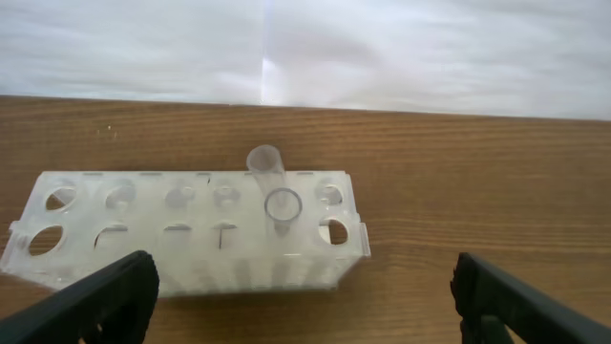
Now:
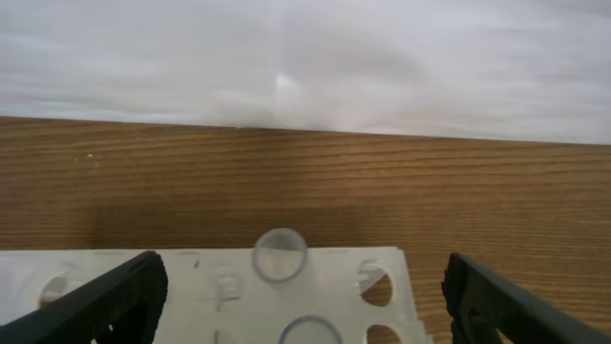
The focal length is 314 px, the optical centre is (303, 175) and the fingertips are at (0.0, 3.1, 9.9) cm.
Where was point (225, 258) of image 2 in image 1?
[228, 177]
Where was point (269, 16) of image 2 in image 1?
[255, 14]
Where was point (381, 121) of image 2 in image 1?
[347, 98]
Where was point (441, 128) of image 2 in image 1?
[397, 104]
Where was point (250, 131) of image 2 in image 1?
[241, 107]
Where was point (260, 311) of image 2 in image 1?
[250, 209]
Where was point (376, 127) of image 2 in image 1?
[345, 103]
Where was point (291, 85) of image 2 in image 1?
[274, 68]
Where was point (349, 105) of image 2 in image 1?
[321, 85]
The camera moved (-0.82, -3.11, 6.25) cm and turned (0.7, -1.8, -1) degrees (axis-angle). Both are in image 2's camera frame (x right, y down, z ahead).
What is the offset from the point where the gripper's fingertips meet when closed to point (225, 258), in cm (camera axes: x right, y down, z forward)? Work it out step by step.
Same point in image 1: (228, 177)
Lens distortion: small
Without the rotation = (228, 177) rotated by (-0.7, 1.8, 1) degrees = (238, 180)
Shift in y = 180 - 258 = -78 px
Pixels from centre = 180 - 175 = 5 px
Depth = (focal length · move down - pixels from centre · move ahead) / shift = (314 · (-3.11) - 5 · 6.25) / (-78) = (-976.54 - 31.25) / (-78) = -1007.79 / (-78) = 12.9 cm
Right of the camera = (x - centre x) · depth / focal length = (225 - 303) · 12.9 / 314 = -3.2 cm
Down from the camera = (y - centre y) · depth / focal length = (258 - 175) · 12.9 / 314 = 3.4 cm
Offset = (right, down, depth) - fingertips = (-3.2, 3.4, 12.9) - (0.0, 3.1, 9.9) = (-3.2, 0.3, 3.0) cm
Would the fingertips close on that exact spot? no
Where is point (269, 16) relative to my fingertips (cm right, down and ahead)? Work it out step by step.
Same point in image 1: (255, 14)
Lens distortion: small
Without the rotation = (255, 14) rotated by (-0.7, 1.8, 1) degrees = (268, 19)
Shift in y = 19 - 16 = 3 px, too small to triangulate
Depth ≈ 20.0 cm
Right of the camera = (x - centre x) · depth / focal length = (269 - 303) · 20.0 / 314 = -2.2 cm
Down from the camera = (y - centre y) · depth / focal length = (16 - 175) · 20.0 / 314 = -10.1 cm
Offset = (right, down, depth) - fingertips = (-2.2, -10.1, 20.0) - (0.0, 3.1, 9.9) = (-2.2, -13.2, 10.1) cm
Would the fingertips close on that exact spot? no
